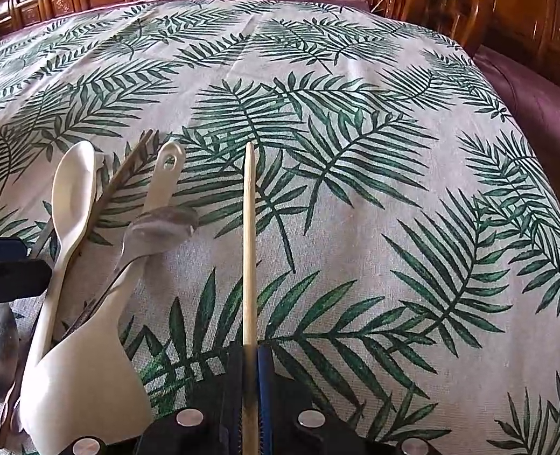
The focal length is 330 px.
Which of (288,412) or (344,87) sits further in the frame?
(344,87)

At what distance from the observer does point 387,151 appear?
0.695ft

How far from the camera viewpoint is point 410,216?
0.18 m

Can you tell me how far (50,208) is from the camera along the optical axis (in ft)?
0.55

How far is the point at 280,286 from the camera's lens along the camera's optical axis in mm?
145

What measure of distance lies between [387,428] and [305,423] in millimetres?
58

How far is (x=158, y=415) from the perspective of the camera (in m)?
0.10

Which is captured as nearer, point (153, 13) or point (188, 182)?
point (188, 182)

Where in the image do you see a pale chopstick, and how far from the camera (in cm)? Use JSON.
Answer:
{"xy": [249, 232], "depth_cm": 15.1}

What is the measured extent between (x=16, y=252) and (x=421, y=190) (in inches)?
9.21

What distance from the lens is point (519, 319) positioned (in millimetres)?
141

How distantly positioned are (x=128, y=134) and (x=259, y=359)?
0.597 ft

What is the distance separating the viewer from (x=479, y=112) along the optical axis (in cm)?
27.6

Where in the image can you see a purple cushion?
(559, 124)

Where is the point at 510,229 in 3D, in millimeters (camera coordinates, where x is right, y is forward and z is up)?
(152, 180, 4)

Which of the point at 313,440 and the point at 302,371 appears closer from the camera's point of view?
the point at 313,440

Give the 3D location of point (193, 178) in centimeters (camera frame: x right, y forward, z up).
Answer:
(-4.9, 18.3, 2.9)

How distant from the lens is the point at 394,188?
0.622ft

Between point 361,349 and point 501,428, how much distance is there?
0.272 feet
